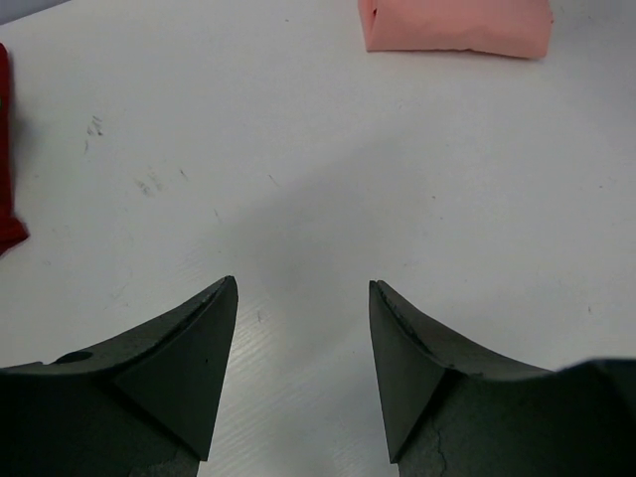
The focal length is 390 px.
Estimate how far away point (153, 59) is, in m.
0.420
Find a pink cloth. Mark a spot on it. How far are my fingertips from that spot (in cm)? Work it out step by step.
Where the fingertips would meet: at (301, 287), depth ≈ 14.9 cm
Pink cloth: at (500, 27), depth ≈ 42.6 cm
Ahead = object depth − fingertip depth = 42.6 − 14.9 = 27.7 cm
Right of the fingertips ≈ 20.9 cm
Down from the fingertips ≈ -25.4 cm
Distance = √(ahead² + right² + down²) = √(27.7² + 20.9² + (-25.4)²) = 43.0 cm
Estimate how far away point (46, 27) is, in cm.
42.4
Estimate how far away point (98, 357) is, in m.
0.074
